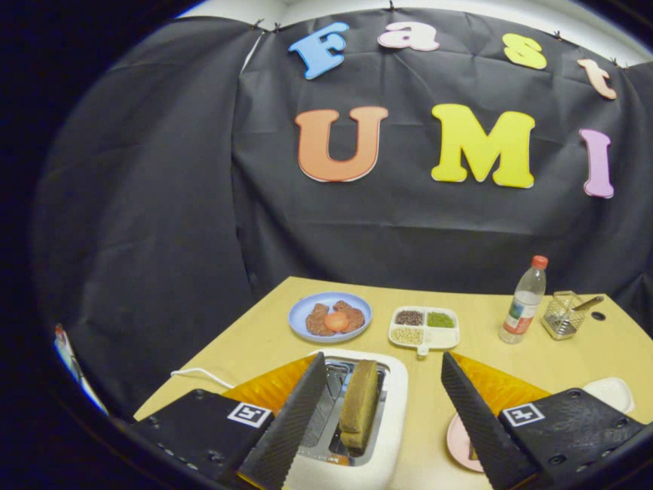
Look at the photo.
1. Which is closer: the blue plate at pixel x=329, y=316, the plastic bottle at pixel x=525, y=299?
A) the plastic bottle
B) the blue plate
A)
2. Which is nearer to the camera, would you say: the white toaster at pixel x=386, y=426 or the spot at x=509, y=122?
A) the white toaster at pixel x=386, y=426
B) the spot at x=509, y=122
A)
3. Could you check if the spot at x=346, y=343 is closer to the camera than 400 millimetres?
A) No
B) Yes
A)
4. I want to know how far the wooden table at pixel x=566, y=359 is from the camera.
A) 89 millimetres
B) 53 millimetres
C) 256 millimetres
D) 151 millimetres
C)
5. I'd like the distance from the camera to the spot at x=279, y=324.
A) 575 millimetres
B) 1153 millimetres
A)
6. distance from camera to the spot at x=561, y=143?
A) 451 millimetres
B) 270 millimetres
A)
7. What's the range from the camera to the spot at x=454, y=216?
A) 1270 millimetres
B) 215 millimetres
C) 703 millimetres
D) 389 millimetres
C)
